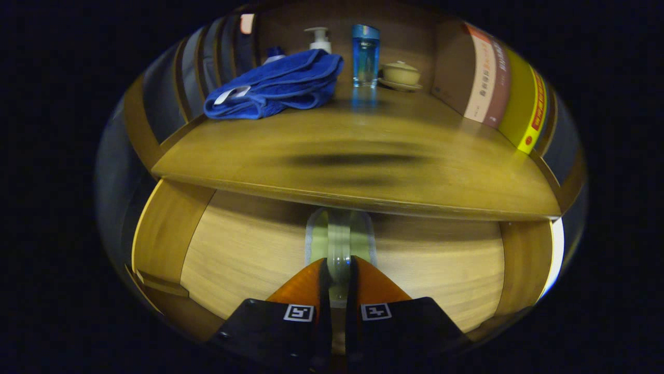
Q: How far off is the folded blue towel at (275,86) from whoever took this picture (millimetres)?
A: 144
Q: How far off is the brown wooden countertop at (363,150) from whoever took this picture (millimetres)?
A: 118
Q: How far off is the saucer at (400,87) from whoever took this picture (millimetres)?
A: 244
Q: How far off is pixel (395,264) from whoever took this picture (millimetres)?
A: 162
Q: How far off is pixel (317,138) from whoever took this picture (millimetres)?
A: 131
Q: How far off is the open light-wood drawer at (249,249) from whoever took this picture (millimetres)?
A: 182
